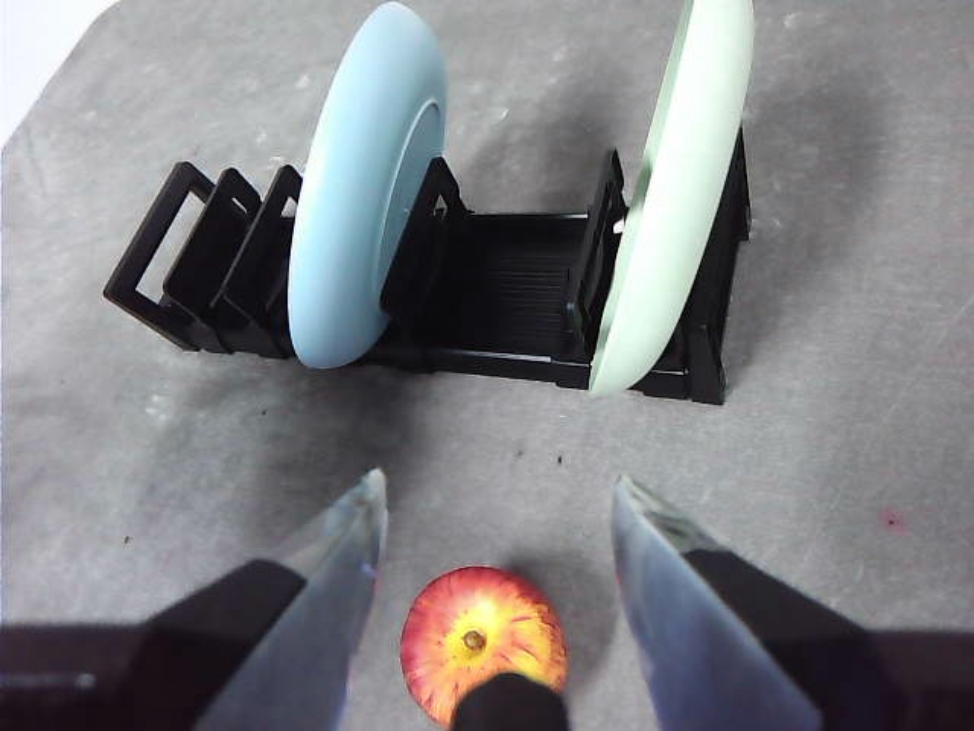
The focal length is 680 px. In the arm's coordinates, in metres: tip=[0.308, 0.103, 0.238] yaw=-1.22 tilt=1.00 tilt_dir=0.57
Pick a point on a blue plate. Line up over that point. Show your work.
Blue plate: at (376, 140)
Going straight down, the gripper lands at: (651, 685)
Error right in the picture ≈ -0.073 m
Error up in the picture ≈ 0.194 m
Picture right, in the arm's axes = (cos(yaw), sin(yaw)) = (cos(-1.22), sin(-1.22)) = (0.344, -0.939)
Picture up, in the arm's axes = (-sin(yaw), cos(yaw)) = (0.939, 0.344)
Move = error right × picture right + error up × picture up = -0.073 × (0.344, -0.939) + 0.194 × (0.939, 0.344) = (0.157, 0.135) m
Goal = tip + move = (0.308, 0.103) + (0.157, 0.135) = (0.465, 0.238) m
Length of the move = √(0.157² + 0.135²) = 0.207 m
Lined up before moving (within 0.02 m)? 0.207 ≥ 0.02, so no
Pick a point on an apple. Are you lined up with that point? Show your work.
Apple: at (481, 623)
Going straight down, the gripper lands at: (651, 685)
Error right in the picture ≈ -0.062 m
Error up in the picture ≈ 0.017 m
Picture right, in the arm's axes = (cos(yaw), sin(yaw)) = (cos(-1.22), sin(-1.22)) = (0.344, -0.939)
Picture up, in the arm's axes = (-sin(yaw), cos(yaw)) = (0.939, 0.344)
Move = error right × picture right + error up × picture up = -0.062 × (0.344, -0.939) + 0.017 × (0.939, 0.344) = (-0.005, 0.064) m
Goal = tip + move = (0.308, 0.103) + (-0.005, 0.064) = (0.303, 0.167) m
Length of the move = √((-0.005)² + 0.064²) = 0.064 m
Lined up (within 0.02 m)? 0.064 ≥ 0.02, so no
